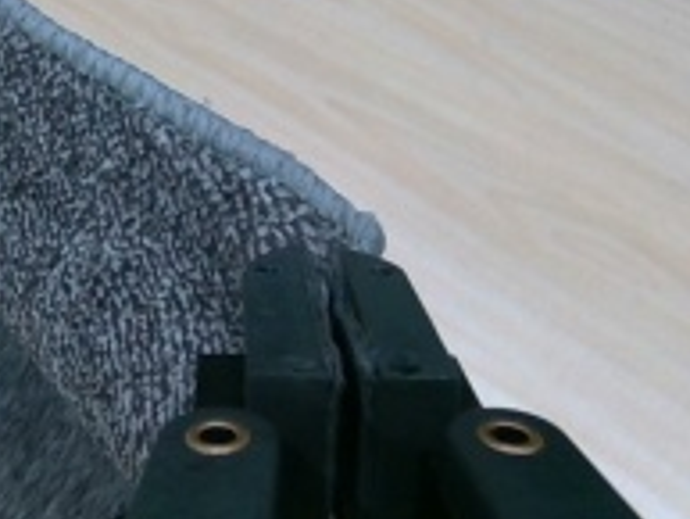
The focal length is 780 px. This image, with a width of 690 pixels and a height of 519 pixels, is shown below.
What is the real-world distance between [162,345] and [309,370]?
41 mm

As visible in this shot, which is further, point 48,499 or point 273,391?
point 48,499

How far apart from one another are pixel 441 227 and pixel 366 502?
19.9 centimetres

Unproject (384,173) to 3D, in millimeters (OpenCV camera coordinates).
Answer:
(13, -31, 285)

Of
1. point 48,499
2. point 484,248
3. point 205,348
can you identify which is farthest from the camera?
point 484,248

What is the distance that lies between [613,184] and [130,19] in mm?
206

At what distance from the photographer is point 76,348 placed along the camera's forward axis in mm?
118

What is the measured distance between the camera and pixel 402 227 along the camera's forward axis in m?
0.271

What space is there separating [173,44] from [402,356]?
0.270 m

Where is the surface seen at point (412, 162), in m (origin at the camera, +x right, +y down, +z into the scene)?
(0.024, -0.035, 0.289)

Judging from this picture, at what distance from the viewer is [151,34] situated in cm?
32.2

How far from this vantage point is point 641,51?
1.118 ft

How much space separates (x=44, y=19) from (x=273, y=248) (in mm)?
63

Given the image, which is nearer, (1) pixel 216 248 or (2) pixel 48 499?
(1) pixel 216 248

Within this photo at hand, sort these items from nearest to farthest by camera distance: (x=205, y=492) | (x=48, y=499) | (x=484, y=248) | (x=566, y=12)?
(x=205, y=492) → (x=48, y=499) → (x=484, y=248) → (x=566, y=12)

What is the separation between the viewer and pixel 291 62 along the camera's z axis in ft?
1.042

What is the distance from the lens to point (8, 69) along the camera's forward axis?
12.8 centimetres

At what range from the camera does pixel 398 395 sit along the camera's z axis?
0.078m

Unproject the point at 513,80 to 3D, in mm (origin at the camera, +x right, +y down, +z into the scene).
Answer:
(66, -72, 322)

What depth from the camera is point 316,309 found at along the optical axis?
0.296 feet

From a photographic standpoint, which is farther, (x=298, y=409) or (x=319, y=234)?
(x=319, y=234)

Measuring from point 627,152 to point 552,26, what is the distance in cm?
7.6

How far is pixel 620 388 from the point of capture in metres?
0.241
